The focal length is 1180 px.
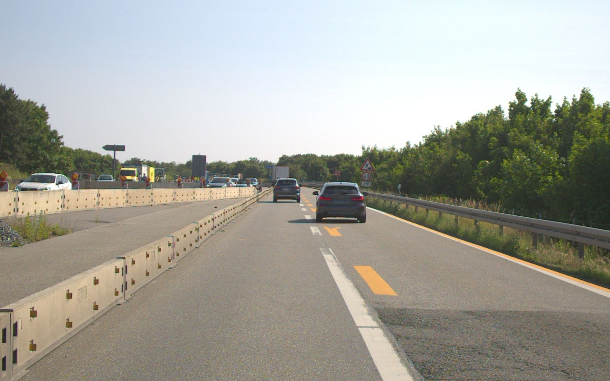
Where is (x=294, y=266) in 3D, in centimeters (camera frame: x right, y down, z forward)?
(-19, 131, 2055)

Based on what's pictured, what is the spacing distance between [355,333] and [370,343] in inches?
30.1

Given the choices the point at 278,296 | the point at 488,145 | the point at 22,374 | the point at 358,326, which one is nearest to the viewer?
the point at 22,374

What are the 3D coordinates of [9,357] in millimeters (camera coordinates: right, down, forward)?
(-2077, 1161, 8301)

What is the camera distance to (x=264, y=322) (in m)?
12.4

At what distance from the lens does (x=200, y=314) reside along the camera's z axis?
13.1 metres

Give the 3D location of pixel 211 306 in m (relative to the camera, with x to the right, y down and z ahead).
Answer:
(-1.11, 1.36, 13.98)

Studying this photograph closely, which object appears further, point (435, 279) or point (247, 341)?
point (435, 279)

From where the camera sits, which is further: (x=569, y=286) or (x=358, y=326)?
(x=569, y=286)

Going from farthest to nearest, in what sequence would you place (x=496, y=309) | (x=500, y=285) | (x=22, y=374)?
(x=500, y=285) > (x=496, y=309) > (x=22, y=374)

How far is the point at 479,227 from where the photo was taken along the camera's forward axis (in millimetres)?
33122

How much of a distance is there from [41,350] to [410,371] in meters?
2.89

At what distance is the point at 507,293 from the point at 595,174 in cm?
2114

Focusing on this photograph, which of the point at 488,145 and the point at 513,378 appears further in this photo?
the point at 488,145

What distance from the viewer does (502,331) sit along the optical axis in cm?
1211

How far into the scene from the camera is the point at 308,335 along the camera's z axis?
11402 mm

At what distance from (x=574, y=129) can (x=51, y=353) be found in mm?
41699

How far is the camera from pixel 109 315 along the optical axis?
12584 millimetres

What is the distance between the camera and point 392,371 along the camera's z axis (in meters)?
9.33

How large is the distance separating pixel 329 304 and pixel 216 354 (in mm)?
4221

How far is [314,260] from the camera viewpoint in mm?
21981

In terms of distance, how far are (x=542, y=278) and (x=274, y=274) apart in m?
4.38

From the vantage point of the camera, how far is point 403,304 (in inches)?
569
